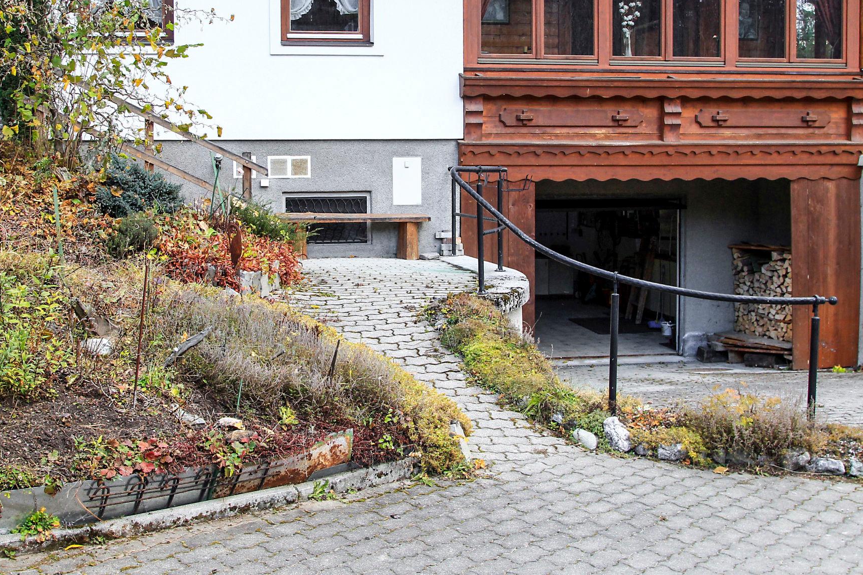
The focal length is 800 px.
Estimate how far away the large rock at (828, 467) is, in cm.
459.4
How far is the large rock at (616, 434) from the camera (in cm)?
482.8
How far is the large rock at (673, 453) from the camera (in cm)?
469.5
